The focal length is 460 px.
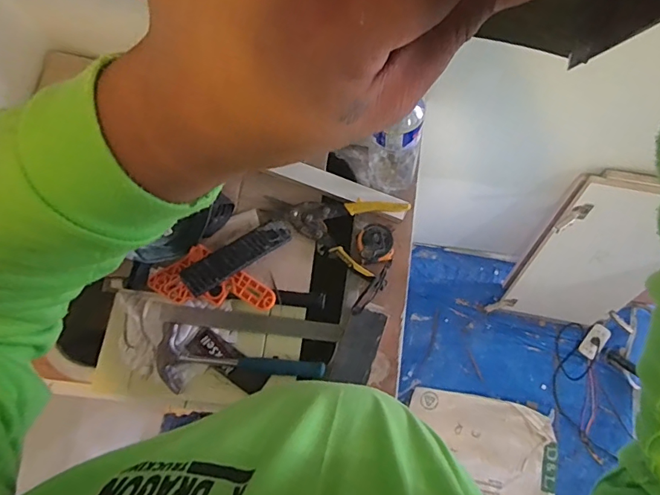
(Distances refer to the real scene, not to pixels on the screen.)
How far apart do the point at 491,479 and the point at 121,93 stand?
5.069 feet

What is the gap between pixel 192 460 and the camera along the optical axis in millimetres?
278

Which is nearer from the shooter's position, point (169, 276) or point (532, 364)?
point (169, 276)

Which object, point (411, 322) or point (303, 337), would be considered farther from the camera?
point (411, 322)

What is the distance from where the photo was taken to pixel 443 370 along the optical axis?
1528 mm

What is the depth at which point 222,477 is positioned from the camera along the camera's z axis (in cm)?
26.6

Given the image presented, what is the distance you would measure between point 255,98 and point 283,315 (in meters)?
0.622

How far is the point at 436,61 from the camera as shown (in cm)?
15.1

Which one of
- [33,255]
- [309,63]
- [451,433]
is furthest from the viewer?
[451,433]

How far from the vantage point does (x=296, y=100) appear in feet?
0.431

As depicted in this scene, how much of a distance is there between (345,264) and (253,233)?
15.4cm

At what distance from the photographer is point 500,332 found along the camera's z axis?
1550 millimetres

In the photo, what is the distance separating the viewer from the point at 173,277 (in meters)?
0.728

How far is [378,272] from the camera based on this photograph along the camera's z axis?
2.421ft

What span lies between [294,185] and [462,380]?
103.1 centimetres

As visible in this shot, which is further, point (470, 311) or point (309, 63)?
point (470, 311)

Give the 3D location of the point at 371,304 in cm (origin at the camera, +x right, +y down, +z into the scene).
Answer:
(6.8, 9.1, 73.4)

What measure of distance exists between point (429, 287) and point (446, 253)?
0.454 ft

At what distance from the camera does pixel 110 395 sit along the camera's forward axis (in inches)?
28.60

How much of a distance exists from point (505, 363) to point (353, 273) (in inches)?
39.54

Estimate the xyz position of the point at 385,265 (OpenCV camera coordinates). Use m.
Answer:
(0.092, 0.030, 0.746)

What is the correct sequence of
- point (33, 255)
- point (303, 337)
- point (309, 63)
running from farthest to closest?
point (303, 337)
point (33, 255)
point (309, 63)

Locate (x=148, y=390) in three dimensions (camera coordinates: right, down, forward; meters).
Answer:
(-0.267, 0.214, 0.721)
